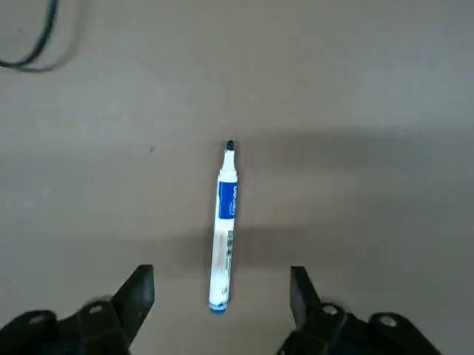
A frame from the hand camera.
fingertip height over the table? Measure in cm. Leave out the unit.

7.3

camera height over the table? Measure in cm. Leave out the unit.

21.9

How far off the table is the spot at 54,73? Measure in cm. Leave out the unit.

0.0

